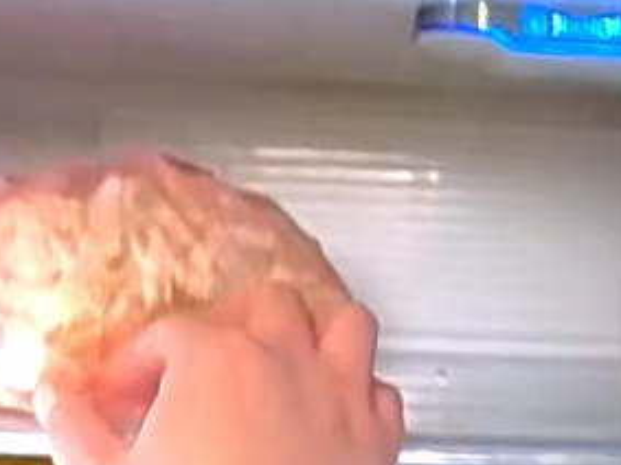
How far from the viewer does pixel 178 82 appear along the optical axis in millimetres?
778

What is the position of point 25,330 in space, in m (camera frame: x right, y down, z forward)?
(-0.095, 0.033, 0.450)

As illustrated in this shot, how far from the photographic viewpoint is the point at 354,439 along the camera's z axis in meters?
0.398

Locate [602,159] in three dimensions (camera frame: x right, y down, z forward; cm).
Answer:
(17.3, -4.4, 74.9)

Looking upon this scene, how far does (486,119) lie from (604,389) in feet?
0.603

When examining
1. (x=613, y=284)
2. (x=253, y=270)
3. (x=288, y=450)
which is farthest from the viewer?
(x=613, y=284)

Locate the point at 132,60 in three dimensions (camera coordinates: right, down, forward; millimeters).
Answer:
(-101, -100, 768)

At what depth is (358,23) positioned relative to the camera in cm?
76.8

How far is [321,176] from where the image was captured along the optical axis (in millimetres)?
804

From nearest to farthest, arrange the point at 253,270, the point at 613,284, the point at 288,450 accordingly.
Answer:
the point at 288,450, the point at 253,270, the point at 613,284

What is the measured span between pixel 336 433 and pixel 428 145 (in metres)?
0.420

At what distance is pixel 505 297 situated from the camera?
2.622ft

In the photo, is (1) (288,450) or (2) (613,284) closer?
(1) (288,450)

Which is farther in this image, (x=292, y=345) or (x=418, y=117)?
(x=418, y=117)

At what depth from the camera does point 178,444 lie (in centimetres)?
37.3

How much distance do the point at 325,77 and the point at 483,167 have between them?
0.110 metres

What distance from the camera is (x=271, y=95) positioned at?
30.97 inches

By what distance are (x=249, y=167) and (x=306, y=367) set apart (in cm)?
41.2

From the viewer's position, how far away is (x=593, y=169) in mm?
754

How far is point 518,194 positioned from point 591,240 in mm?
53

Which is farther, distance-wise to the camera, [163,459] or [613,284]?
[613,284]

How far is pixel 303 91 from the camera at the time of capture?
78.5cm

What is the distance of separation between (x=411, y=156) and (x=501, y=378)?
15.3 centimetres
